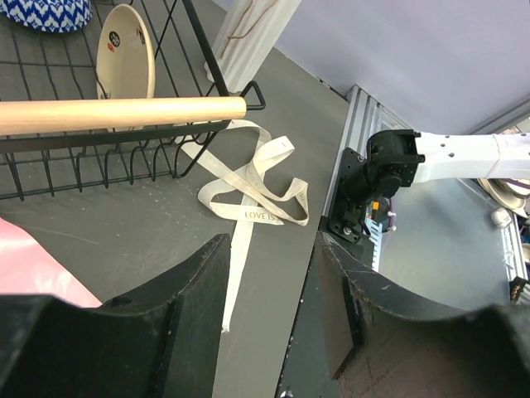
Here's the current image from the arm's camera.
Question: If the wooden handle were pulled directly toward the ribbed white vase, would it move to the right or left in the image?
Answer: right

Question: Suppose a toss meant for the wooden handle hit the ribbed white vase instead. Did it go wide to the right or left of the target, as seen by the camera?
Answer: right

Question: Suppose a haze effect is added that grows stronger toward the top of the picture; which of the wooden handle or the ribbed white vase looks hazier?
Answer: the ribbed white vase

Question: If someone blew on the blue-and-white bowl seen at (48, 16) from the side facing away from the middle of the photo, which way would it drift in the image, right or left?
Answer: right

